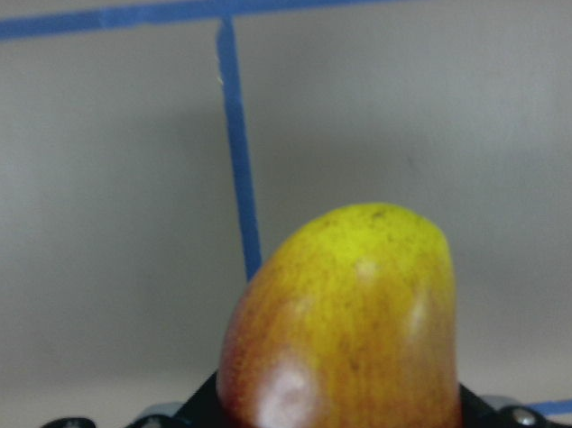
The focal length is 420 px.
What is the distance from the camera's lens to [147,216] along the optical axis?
0.234 metres

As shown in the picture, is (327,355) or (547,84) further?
(547,84)

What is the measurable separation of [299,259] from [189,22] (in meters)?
0.152

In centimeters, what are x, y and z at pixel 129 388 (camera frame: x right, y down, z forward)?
(-9.4, 10.5, 25.1)

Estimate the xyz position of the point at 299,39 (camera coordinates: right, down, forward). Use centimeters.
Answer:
(0.7, -9.2, 21.9)

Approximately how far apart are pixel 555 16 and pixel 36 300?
0.325m

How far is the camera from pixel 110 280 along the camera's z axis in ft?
0.788

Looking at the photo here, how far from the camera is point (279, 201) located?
23.4cm

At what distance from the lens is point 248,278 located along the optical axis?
0.241m

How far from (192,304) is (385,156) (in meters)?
0.138

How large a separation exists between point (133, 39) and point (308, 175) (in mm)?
115

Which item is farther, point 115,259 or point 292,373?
point 115,259

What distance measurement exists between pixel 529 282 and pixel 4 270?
0.302m

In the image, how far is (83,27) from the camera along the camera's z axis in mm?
215

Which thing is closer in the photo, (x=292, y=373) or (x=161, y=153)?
(x=292, y=373)

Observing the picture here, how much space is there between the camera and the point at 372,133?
0.228 m

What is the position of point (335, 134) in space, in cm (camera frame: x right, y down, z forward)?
(2.7, -4.3, 22.8)

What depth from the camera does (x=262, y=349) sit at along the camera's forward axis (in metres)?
0.116

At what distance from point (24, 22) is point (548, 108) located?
0.279 metres

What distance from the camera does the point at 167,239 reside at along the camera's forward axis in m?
0.237

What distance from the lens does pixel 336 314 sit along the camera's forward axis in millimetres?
116
